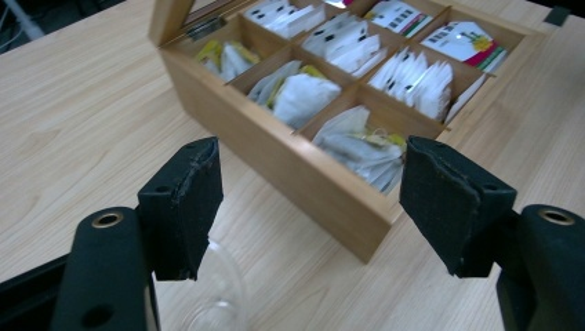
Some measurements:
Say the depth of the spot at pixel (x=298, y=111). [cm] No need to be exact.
Around 23 centimetres.
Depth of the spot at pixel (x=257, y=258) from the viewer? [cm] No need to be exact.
About 22 centimetres.
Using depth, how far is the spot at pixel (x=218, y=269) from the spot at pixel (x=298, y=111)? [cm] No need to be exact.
About 13 centimetres apart.
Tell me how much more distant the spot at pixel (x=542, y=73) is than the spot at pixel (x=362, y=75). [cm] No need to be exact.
The spot at pixel (x=542, y=73) sits 10 centimetres further back.
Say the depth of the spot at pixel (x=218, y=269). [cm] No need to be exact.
About 22 centimetres from the camera.
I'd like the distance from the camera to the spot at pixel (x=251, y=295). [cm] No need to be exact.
I'd estimate 21 centimetres.
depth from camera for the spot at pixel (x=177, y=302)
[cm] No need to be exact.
About 21 centimetres.
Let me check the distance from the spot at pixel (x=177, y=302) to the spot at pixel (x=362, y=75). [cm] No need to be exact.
It comes to 21 centimetres.
